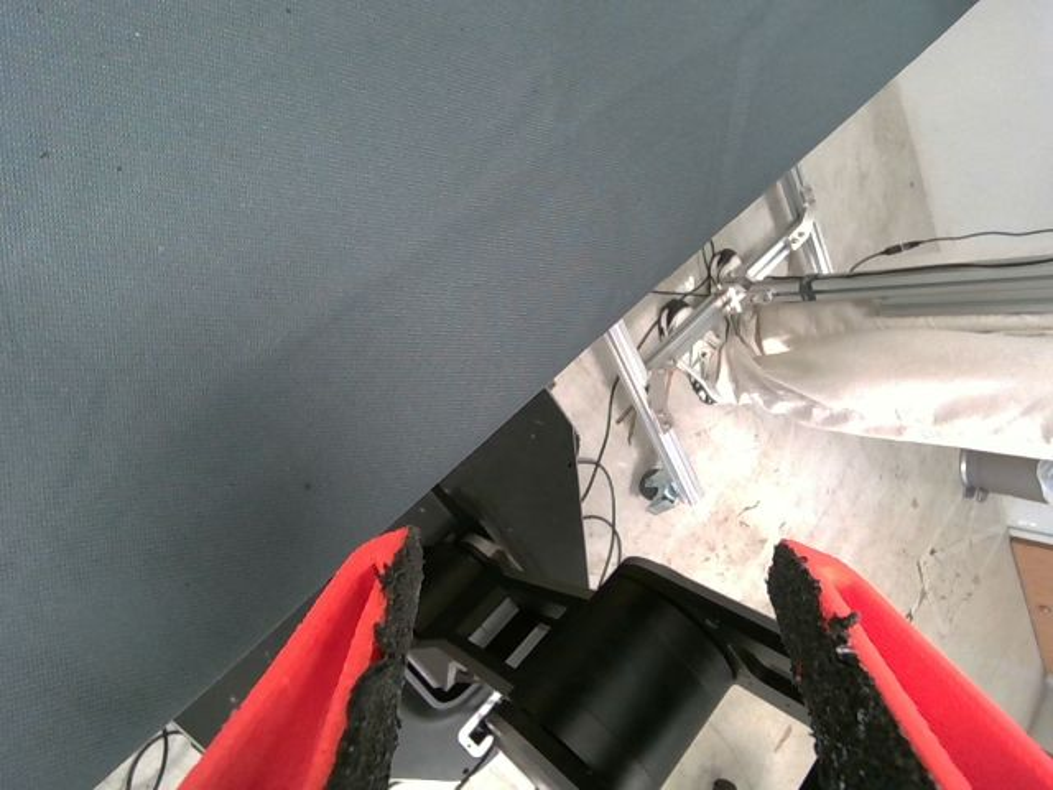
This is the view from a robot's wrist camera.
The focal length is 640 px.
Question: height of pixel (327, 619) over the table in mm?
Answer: 108 millimeters

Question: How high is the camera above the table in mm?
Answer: 183 millimeters

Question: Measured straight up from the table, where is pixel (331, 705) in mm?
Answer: 116 millimeters

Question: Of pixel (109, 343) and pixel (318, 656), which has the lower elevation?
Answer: pixel (109, 343)

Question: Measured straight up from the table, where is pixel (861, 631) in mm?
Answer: 145 millimeters

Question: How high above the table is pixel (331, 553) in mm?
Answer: 0 millimeters

